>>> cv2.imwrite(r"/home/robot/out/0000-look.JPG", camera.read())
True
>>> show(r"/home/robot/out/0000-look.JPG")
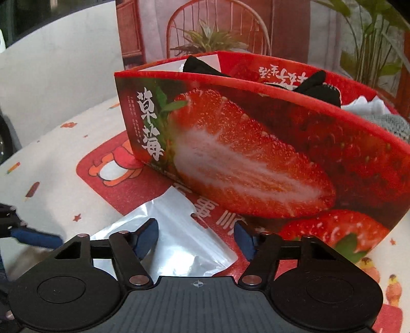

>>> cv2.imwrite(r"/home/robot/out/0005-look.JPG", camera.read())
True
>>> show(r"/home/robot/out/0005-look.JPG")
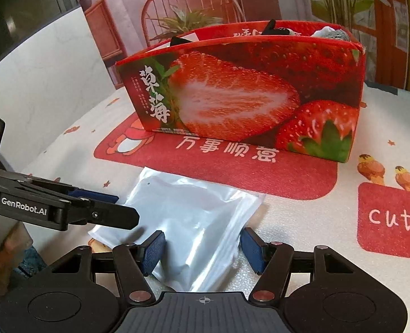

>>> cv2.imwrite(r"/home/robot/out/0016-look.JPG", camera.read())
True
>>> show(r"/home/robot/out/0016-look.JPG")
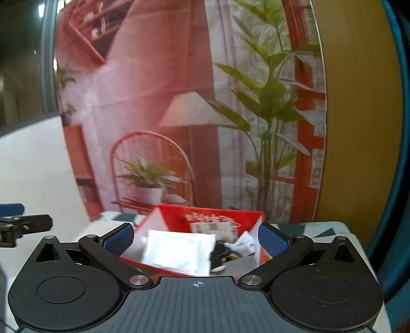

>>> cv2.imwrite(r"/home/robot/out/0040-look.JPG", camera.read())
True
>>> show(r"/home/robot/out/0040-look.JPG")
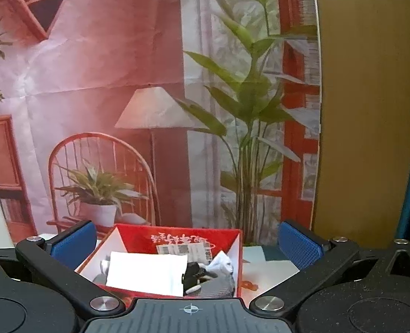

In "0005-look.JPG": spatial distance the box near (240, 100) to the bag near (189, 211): 0.126 meters
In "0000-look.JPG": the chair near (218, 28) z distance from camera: 0.479 meters
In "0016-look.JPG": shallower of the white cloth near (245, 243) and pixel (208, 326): pixel (208, 326)
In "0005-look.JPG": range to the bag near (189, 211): 0.191 meters
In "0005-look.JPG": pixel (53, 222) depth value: 0.113 meters
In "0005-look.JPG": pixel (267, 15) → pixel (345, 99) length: 0.517 meters
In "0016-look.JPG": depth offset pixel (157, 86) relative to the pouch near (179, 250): 0.252 meters
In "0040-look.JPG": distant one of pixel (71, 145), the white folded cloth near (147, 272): pixel (71, 145)
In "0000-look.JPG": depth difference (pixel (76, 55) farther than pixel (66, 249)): 0.733 meters
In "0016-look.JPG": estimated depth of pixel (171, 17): 0.526 meters
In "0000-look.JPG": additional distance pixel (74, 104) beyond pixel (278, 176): 0.851 meters
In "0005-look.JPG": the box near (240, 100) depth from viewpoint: 0.218 meters
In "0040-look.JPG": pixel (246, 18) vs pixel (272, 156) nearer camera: pixel (246, 18)
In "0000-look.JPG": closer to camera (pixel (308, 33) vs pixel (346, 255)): pixel (346, 255)
